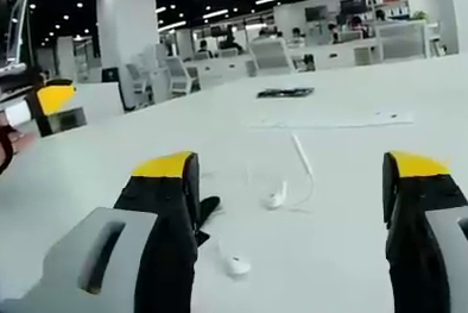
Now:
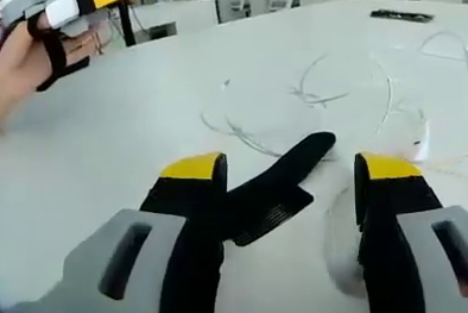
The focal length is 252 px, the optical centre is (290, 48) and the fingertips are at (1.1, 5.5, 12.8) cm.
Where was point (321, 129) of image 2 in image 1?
[211, 195]
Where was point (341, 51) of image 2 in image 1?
[228, 135]
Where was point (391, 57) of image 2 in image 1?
[268, 135]
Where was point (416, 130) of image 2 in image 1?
[273, 187]
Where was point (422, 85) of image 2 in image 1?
[289, 154]
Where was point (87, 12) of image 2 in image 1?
[33, 118]
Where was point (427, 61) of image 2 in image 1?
[299, 134]
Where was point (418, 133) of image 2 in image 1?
[274, 189]
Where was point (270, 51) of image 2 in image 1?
[171, 140]
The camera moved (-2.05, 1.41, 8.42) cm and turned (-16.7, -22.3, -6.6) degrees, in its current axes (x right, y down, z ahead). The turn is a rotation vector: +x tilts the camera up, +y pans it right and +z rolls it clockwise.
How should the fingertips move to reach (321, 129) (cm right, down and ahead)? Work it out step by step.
In image 1: (211, 195)
Lens distortion: too large to triangulate
Depth ~ 17.1 cm
Right of the camera ~ 2.2 cm
Down from the camera ~ 5.7 cm
From the fingertips = (right, down, depth) - fingertips = (2.2, 5.7, 17.1) - (1.1, 5.5, 12.8) = (1.1, 0.2, 4.3) cm
Would the fingertips close on that exact spot? no
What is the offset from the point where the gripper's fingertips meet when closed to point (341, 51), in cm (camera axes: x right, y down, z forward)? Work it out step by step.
In image 1: (228, 135)
Lens distortion: too large to triangulate
Depth ~ 34.5 cm
Right of the camera = (x - centre x) * depth / focal length = (341 - 290) * 34.5 / 252 = 7.0 cm
Down from the camera = (y - centre y) * depth / focal length = (51 - 48) * 34.5 / 252 = 0.4 cm
From the fingertips = (right, down, depth) - fingertips = (7.0, 0.4, 34.5) - (1.1, 5.5, 12.8) = (5.9, -5.1, 21.7) cm
Would the fingertips close on that exact spot? no
